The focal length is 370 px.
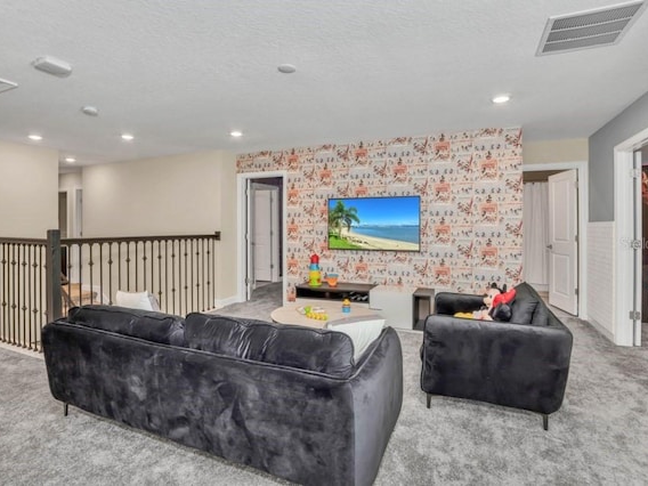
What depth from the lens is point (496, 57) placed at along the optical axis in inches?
101

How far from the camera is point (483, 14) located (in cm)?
206

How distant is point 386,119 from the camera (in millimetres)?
4006

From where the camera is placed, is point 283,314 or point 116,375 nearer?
point 116,375

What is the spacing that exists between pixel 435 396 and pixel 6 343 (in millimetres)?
4139

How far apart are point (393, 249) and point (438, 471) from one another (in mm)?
3277

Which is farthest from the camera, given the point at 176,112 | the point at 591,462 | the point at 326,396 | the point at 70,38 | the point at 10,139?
the point at 10,139

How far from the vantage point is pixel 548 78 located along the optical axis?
2.94m

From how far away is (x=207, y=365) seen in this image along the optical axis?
1712 mm

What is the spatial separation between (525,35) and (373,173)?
9.29 feet

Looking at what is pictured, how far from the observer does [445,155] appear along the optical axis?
4.65 meters

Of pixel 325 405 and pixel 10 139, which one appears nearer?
pixel 325 405

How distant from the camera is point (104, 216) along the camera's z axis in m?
6.67

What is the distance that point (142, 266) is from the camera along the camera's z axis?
5991 millimetres

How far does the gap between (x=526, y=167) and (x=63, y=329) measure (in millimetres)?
5383

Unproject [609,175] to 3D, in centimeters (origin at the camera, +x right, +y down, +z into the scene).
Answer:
(314, -75, 410)

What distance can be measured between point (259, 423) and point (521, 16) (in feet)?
8.26

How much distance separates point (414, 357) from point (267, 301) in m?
3.06

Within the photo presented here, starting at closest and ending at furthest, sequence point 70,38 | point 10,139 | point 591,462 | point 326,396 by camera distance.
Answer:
point 326,396 → point 591,462 → point 70,38 → point 10,139

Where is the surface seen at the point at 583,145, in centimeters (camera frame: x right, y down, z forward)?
(340, -128, 488)

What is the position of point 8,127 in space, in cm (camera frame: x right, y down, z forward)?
(-364, -133, 428)

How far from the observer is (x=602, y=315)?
165 inches

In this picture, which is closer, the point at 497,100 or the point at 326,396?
the point at 326,396
